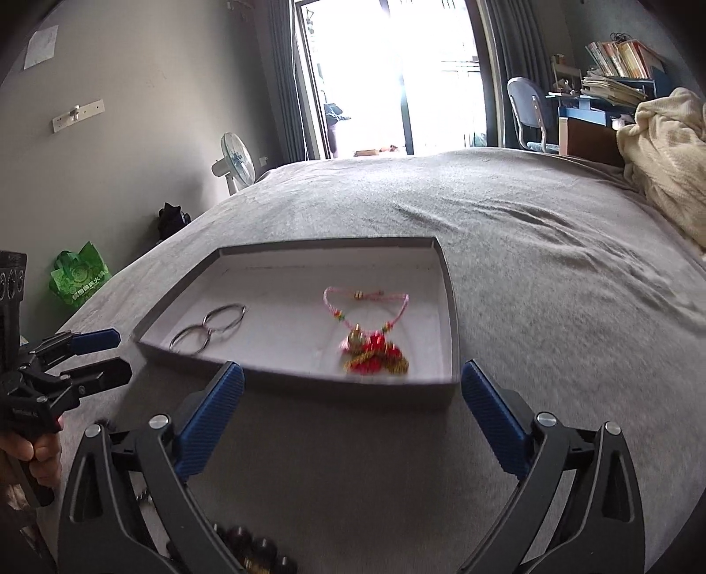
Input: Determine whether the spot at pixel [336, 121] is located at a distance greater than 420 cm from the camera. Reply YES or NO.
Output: NO
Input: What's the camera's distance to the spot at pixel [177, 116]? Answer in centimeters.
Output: About 126.5 cm
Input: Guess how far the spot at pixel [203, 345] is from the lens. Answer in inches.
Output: About 9.2 in
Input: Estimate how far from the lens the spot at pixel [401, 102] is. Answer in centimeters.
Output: About 207.7 cm
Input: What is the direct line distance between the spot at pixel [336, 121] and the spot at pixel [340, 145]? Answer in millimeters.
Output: About 276 mm
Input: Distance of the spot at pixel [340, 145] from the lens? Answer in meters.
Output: About 2.667 m
